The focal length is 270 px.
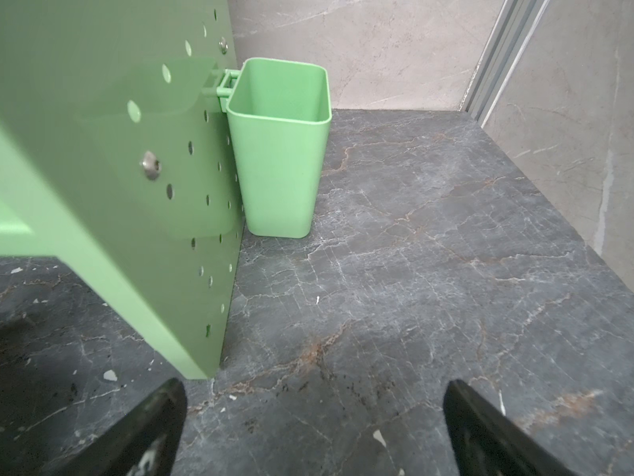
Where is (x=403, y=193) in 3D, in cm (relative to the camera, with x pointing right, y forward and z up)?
(9.3, 28.4, 4.5)

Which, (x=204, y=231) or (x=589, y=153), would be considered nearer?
(x=204, y=231)

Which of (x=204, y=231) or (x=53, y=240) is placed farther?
(x=204, y=231)

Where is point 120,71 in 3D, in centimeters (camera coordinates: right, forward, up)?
(-5.9, 8.0, 4.6)

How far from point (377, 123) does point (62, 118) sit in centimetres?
36.9

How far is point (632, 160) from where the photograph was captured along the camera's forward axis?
264mm

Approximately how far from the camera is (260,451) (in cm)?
14.1

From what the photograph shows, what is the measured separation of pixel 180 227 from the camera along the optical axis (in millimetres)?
119

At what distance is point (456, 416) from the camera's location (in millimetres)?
90

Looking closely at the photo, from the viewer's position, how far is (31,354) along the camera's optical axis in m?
0.17

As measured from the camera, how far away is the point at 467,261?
0.758 feet

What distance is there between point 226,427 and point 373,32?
1.457ft

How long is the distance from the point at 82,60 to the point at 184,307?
0.09m

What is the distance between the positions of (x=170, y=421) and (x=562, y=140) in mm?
458

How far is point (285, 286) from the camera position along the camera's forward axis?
0.673ft

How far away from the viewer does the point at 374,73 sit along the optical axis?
405mm

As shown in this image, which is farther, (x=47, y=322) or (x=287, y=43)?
(x=287, y=43)
